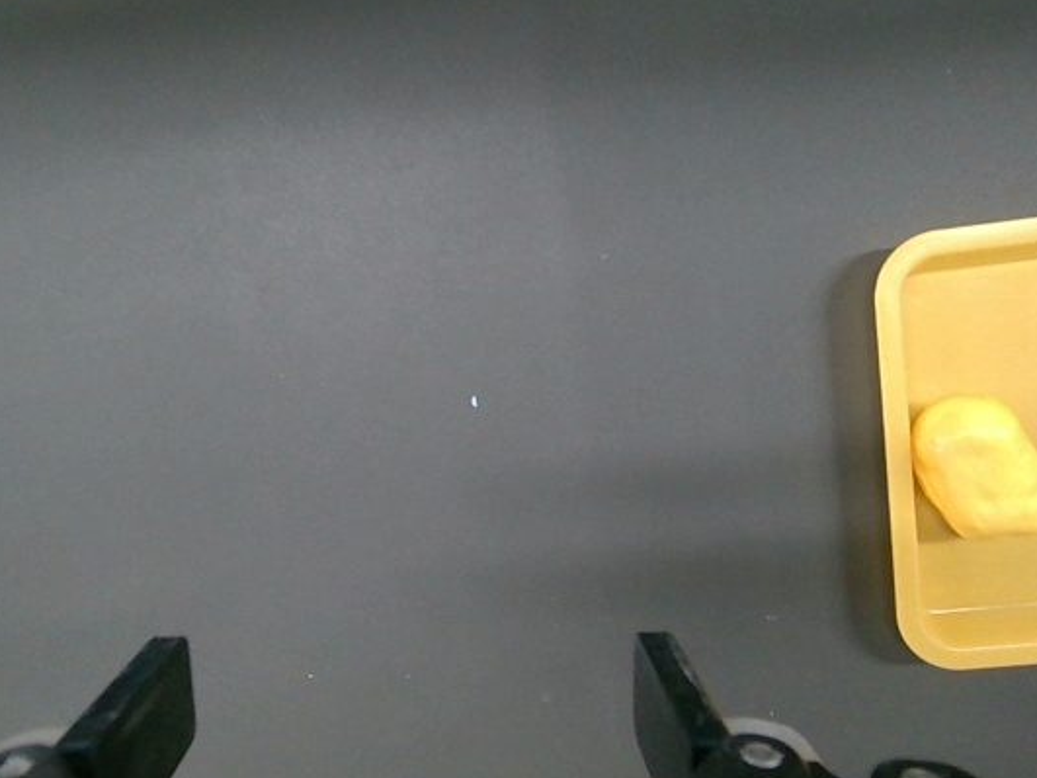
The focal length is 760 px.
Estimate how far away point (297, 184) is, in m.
0.485
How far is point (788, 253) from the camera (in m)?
0.467
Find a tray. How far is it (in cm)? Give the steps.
Pixel: (975, 302)
Edge pixels: (978, 225), (978, 667)
Size in pixels = 667 - 225 = 442 px
Physical size ≈ 26.3 cm
Depth = focal length × physical size / size in pixels = 760 × 26.3 / 442 = 45.2 cm
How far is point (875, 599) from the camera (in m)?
0.482
